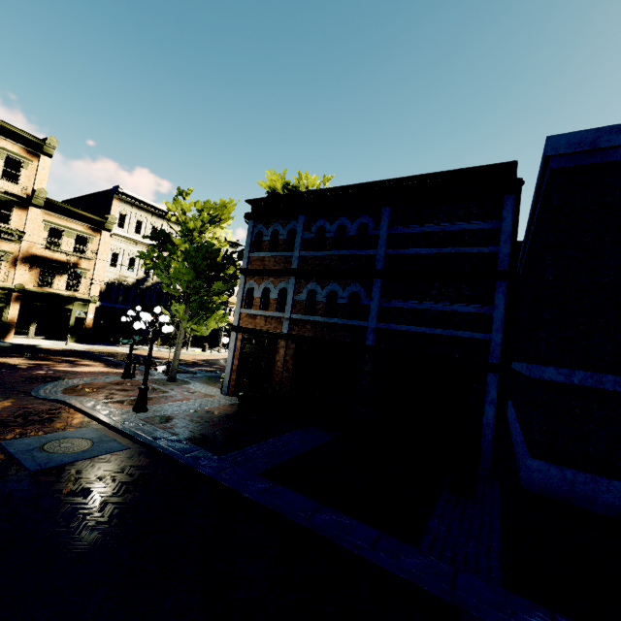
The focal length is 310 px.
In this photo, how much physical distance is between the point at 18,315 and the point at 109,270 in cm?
742

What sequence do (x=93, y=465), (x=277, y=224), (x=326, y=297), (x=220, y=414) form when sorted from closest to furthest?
(x=93, y=465), (x=220, y=414), (x=326, y=297), (x=277, y=224)

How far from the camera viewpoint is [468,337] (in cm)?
1005

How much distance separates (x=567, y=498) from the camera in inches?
326

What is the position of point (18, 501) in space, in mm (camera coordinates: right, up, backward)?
(-5154, -3370, -5488)

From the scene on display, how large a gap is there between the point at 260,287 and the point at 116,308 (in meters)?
21.4

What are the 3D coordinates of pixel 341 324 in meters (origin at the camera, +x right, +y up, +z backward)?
(1.22, -0.56, -12.41)

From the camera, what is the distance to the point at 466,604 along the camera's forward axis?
4.37m

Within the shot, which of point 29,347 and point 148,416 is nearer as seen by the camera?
point 148,416

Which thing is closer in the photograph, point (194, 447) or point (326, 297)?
point (194, 447)

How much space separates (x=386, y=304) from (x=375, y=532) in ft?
24.3

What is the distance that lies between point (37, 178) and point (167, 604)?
30.2 meters

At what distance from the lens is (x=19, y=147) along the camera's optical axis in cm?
2250

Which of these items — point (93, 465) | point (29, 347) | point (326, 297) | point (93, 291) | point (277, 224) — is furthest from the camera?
point (93, 291)

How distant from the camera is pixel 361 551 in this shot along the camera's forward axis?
17.0 ft

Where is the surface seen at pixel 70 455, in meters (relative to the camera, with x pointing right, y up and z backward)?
(-5.66, -3.42, -7.32)

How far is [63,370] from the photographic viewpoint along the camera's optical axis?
53.2ft

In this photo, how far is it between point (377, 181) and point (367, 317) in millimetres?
5256

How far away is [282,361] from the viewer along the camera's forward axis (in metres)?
13.4

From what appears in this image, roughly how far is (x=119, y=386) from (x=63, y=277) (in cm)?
1741

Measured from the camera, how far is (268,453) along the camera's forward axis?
28.6 feet

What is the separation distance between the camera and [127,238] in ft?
97.0

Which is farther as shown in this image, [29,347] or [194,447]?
[29,347]
